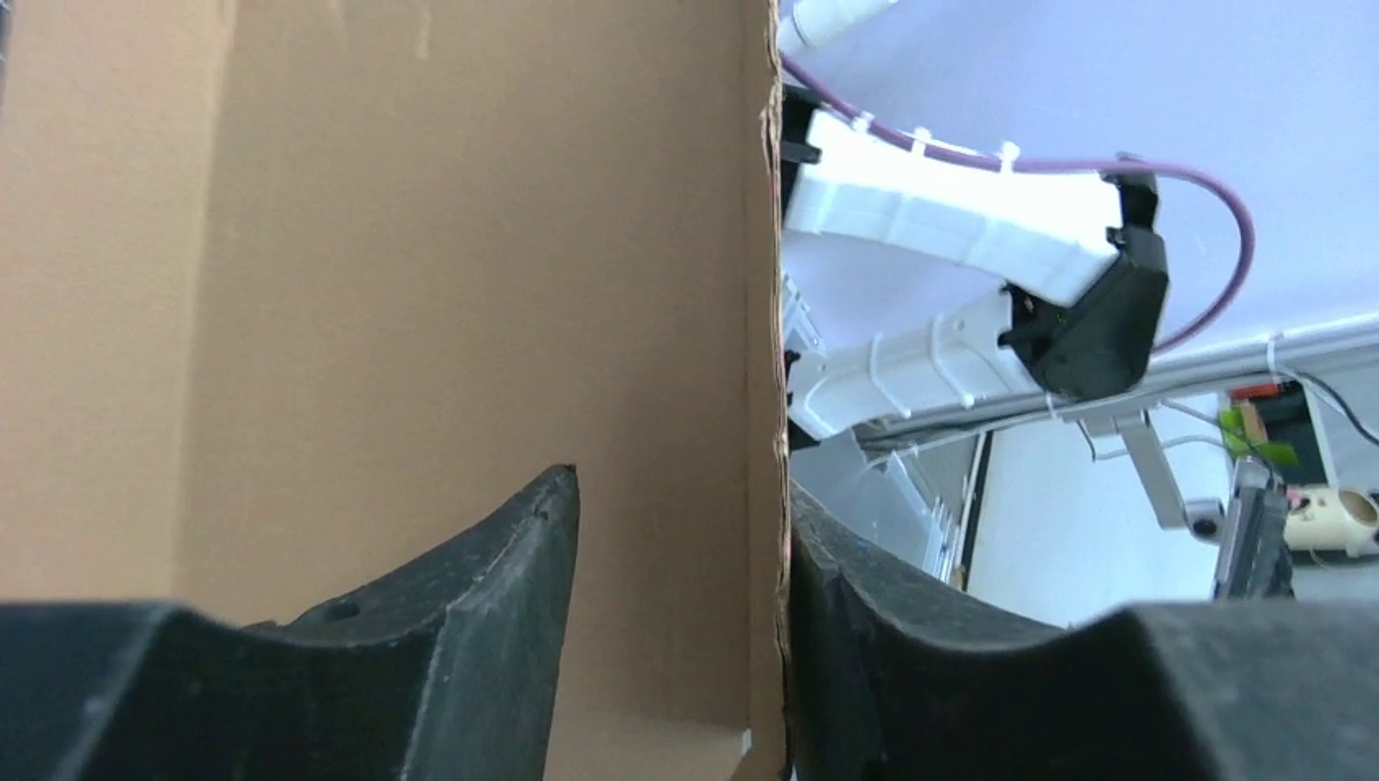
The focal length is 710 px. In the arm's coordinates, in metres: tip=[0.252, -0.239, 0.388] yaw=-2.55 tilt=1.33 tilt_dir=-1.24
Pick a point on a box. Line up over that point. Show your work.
Box: pixel (389, 275)
Spot straight below the gripper: (605, 493)
Gap right in the image ≈ -0.039 m
Gap up in the image ≈ 0.058 m
Image right, in the arm's axes = (cos(yaw), sin(yaw)) = (cos(-2.55), sin(-2.55)) = (-0.830, -0.558)
Image up, in the arm's axes = (-sin(yaw), cos(yaw)) = (0.558, -0.830)
Move = gap right · image right + gap up · image up = -0.039 · (-0.830, -0.558) + 0.058 · (0.558, -0.830) = (0.065, -0.026) m
Goal = tip + move = (0.252, -0.239) + (0.065, -0.026) = (0.317, -0.265) m
Length of the move = √(0.065² + (-0.026)²) = 0.070 m
Lined up already (within 0.02 m)? 0.070 ≥ 0.02, so no
